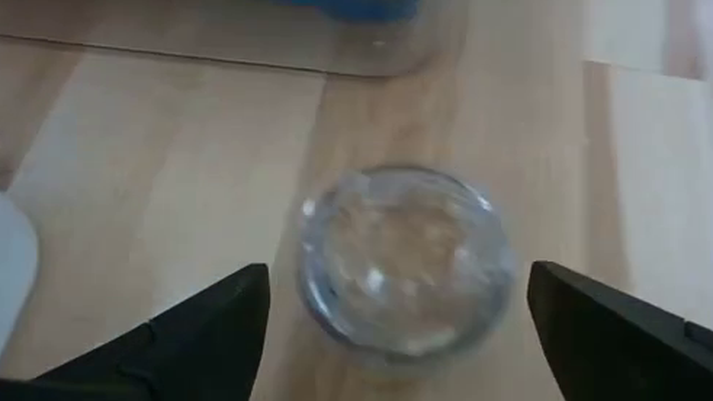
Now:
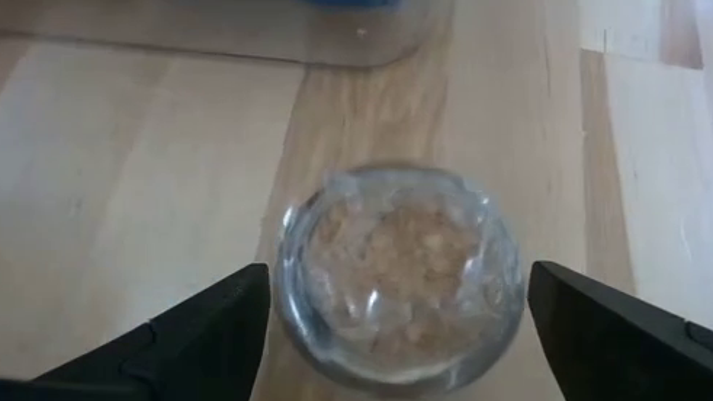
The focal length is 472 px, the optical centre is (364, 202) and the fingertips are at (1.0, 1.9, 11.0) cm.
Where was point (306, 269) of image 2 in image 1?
[324, 253]
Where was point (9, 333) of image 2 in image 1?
[66, 309]
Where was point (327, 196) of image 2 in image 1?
[344, 193]
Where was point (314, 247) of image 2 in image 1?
[331, 235]
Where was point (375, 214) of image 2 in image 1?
[383, 208]
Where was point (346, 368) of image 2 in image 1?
[357, 337]
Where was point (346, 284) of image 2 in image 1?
[357, 266]
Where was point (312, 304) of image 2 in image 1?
[329, 283]
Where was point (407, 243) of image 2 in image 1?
[410, 233]
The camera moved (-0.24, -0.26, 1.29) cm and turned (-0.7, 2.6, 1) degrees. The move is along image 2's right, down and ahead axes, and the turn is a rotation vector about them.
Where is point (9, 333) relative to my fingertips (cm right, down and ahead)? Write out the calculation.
In image 1: (66, 309)
Lens distortion: small
Corrected for the turn = (66, 309) rotated by (0.7, -2.6, -1) degrees = (38, 312)
Shift in x = 38 - 9 = 29 px
Pixels from centre = 38 - 364 = -326 px
Depth = (focal length * move right - pixels from centre * move ahead) / shift = (472 * (-0.24) - (-326) * 1.29) / 29 = (-113.28 - (-420.54)) / 29 = 307.26 / 29 = 10.6 cm
Right of the camera = (x - centre x) * depth / focal length = (9 - 364) * 10.6 / 472 = -8.0 cm
Down from the camera = (y - centre y) * depth / focal length = (333 - 202) * 10.6 / 472 = 2.9 cm
Offset = (right, down, depth) - fingertips = (-8.0, 2.9, 10.6) - (1.0, 1.9, 11.0) = (-9.0, 1.0, -0.4) cm
Between the fingers? no
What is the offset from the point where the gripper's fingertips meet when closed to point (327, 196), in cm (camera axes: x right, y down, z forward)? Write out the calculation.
In image 1: (344, 193)
Lens distortion: small
Corrected for the turn = (344, 193) rotated by (0.7, -2.6, -1) degrees = (322, 188)
Shift in y = 188 - 196 = -8 px, too small to triangulate
Estimated depth ~ 10.8 cm
Right of the camera = (x - centre x) * depth / focal length = (327 - 364) * 10.8 / 472 = -0.8 cm
Down from the camera = (y - centre y) * depth / focal length = (196 - 202) * 10.8 / 472 = -0.1 cm
Offset = (right, down, depth) - fingertips = (-0.8, -0.1, 10.8) - (1.0, 1.9, 11.0) = (-1.8, -2.0, -0.2) cm
Between the fingers? no
